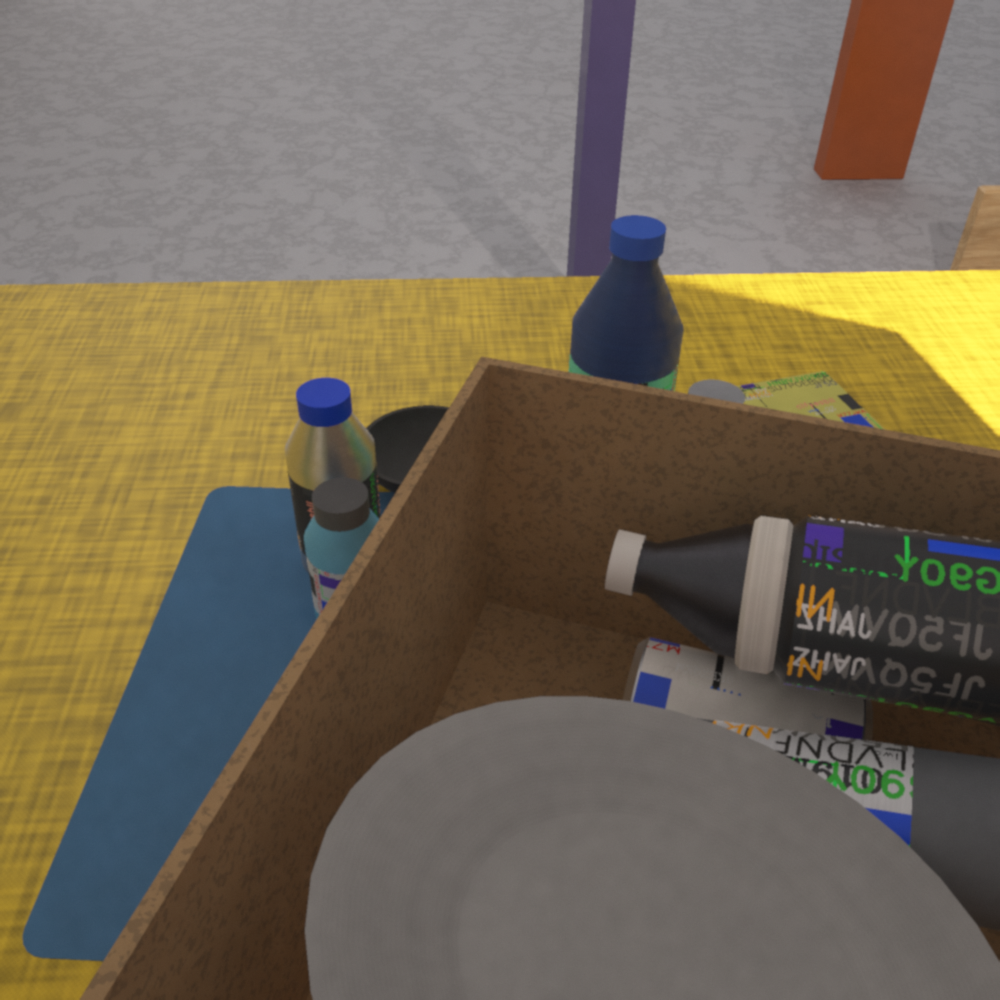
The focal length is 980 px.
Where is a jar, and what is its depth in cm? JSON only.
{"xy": [874, 613], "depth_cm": 36.0}
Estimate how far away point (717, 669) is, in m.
0.458
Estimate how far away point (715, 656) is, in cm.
47.0
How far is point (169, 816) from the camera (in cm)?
48.1
